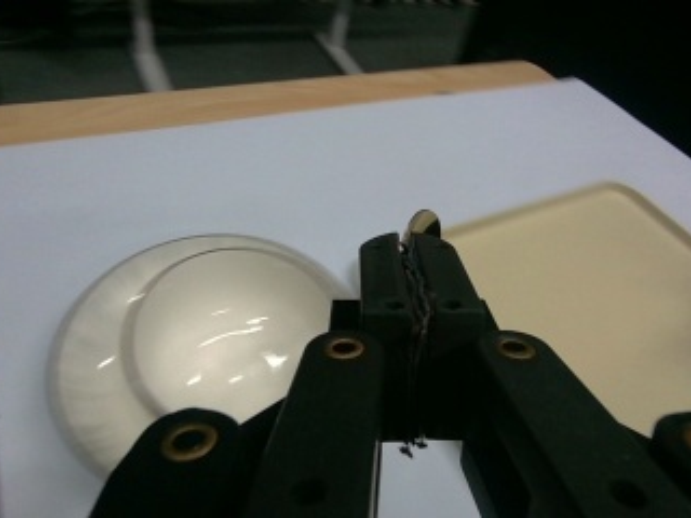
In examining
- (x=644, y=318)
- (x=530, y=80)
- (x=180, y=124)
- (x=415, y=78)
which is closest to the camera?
(x=644, y=318)

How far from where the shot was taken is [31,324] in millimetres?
307

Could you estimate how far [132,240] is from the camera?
1.195 feet

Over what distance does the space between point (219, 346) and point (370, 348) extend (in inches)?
8.41

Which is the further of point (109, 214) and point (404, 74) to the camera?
point (404, 74)

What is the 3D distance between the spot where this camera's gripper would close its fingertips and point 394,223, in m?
0.323

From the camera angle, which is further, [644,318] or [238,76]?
[238,76]

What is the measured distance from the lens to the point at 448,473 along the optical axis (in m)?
0.287

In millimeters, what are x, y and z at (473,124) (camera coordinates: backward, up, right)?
(-582, 169, 161)

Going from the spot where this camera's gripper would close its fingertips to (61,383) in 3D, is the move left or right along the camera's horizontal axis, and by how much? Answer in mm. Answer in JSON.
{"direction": "left", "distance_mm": 170}

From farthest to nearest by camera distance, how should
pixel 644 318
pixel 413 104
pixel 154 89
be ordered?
pixel 154 89 → pixel 413 104 → pixel 644 318

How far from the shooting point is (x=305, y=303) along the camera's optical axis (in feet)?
0.917

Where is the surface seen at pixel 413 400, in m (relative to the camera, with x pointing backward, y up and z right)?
(-0.084, -0.025, 0.012)

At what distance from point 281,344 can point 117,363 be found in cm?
10.3

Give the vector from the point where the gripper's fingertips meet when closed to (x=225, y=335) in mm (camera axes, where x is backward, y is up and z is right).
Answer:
(-161, -37, -82)

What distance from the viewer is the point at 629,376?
36.3 cm

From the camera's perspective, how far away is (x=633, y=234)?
0.489m

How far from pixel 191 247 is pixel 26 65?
1.618m

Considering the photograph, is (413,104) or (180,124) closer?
(180,124)

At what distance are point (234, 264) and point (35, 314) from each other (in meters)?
0.145

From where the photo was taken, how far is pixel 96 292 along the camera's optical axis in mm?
299

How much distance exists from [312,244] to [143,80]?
1.426 metres

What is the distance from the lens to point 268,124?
0.499 metres

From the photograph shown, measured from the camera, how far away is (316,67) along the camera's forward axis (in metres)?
1.825

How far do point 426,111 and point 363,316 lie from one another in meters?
0.544

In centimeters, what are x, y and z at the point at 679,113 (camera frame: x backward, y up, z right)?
(-101.2, 32.4, 74.1)

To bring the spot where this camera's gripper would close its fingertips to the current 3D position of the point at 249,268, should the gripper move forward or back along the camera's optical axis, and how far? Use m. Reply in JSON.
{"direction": "forward", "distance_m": 0.171}
